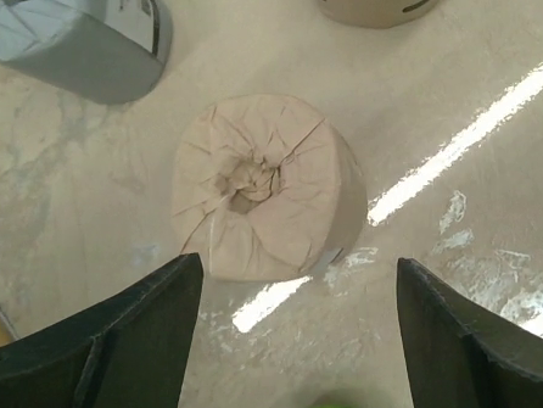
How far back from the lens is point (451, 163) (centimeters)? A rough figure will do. Around 33 centimeters.
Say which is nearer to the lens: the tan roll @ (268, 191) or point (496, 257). The tan roll @ (268, 191).
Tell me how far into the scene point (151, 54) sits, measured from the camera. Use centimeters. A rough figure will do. Around 37 centimeters.
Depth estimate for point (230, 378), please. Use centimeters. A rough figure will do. Around 37 centimeters.
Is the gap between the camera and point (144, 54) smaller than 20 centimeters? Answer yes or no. No.
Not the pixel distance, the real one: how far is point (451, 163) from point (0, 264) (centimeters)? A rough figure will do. Around 38 centimeters.
